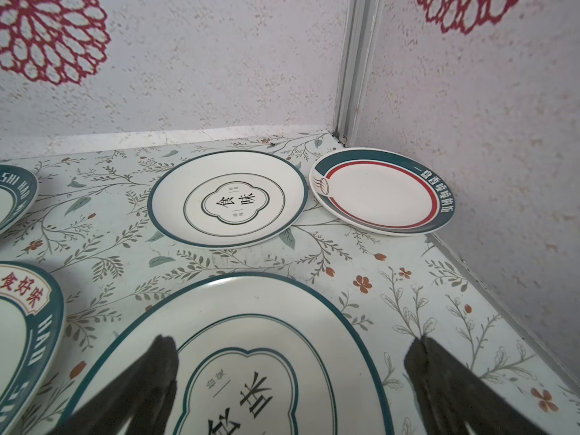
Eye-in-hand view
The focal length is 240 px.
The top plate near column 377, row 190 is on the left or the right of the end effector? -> right
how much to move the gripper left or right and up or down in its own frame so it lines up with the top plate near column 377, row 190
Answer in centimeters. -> right 10.9, down 3.5
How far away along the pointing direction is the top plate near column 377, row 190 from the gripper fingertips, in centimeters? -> 24.1
